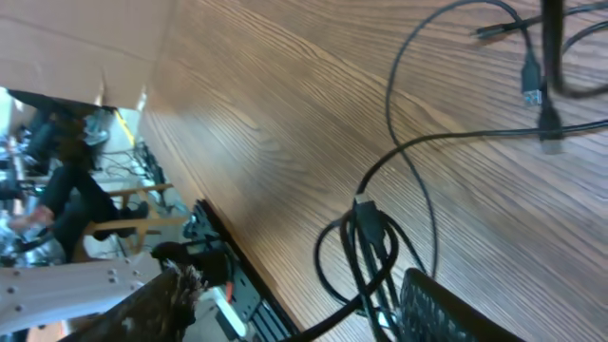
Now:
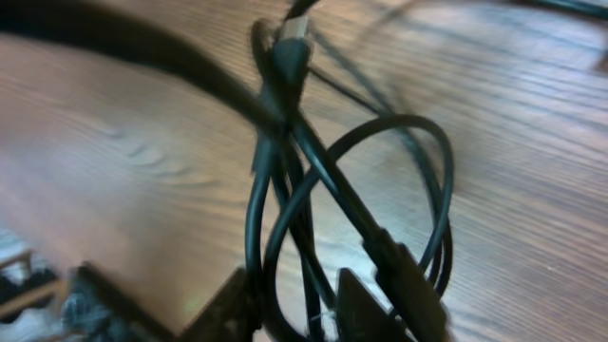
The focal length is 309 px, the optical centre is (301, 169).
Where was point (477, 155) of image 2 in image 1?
[449, 195]
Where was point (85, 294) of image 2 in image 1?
[201, 217]
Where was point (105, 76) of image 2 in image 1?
[262, 95]
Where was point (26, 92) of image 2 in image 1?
[208, 88]
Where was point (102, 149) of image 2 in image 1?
[243, 135]
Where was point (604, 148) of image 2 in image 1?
[507, 208]
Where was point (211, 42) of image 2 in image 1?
[330, 96]
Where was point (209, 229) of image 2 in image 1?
[293, 199]
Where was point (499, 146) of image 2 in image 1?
[460, 194]
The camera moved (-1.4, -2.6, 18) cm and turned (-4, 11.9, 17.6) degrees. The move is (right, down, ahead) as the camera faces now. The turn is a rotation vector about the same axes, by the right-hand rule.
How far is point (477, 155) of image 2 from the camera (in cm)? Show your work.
Same point in image 1: (449, 195)
Lens distortion: small
Corrected for the turn = (449, 195) rotated by (4, -11.9, -17.6) degrees = (375, 139)
Shift in x = 375 - 477 = -102 px
Pixels from centre = 375 - 301 = 74 px
Depth = (focal length × move right - pixels from centre × move ahead) / shift = (309 × (-1.4) - 74 × 18) / (-102) = (-432.6 - 1332) / (-102) = -1764.6 / (-102) = 17.3 cm
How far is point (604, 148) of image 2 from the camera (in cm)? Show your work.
Same point in image 1: (507, 208)
Lens distortion: small
Corrected for the turn = (507, 208) rotated by (4, -11.9, -17.6) degrees = (424, 135)
Shift in x = 424 - 604 = -180 px
Pixels from centre = 424 - 301 = 123 px
Depth = (focal length × move right - pixels from centre × move ahead) / shift = (309 × (-1.4) - 123 × 18) / (-180) = (-432.6 - 2214) / (-180) = -2646.6 / (-180) = 14.7 cm
